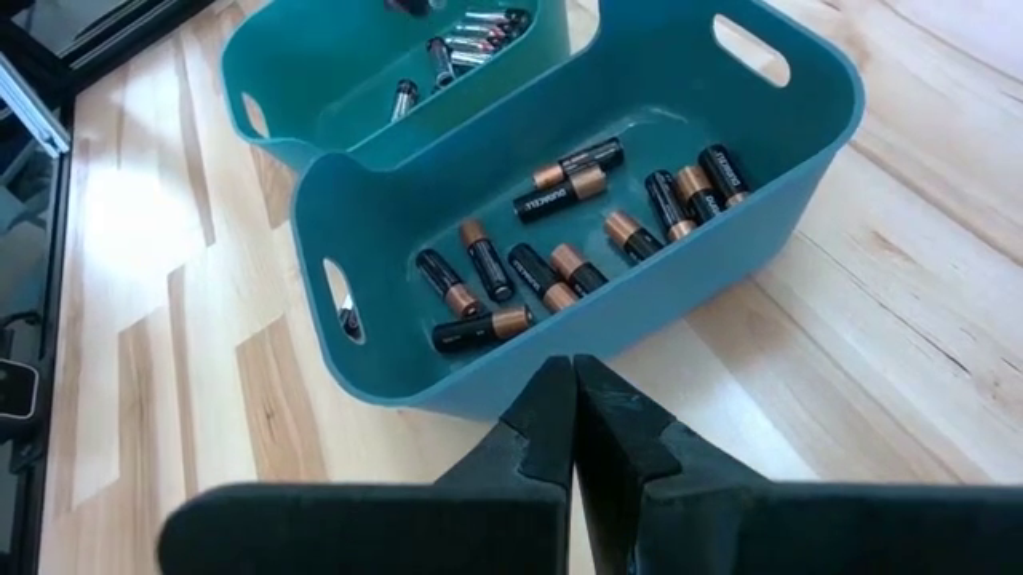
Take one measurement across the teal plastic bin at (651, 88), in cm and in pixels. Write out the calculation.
Physical span ≈ 20.2 cm
Opposite edges: (320, 338), (837, 51)
Span in the image = √((837 − 320)² + (338 − 51)²) = 591 px
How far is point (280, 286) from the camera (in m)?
0.327
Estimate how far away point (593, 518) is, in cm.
8.5
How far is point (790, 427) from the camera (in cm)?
19.6
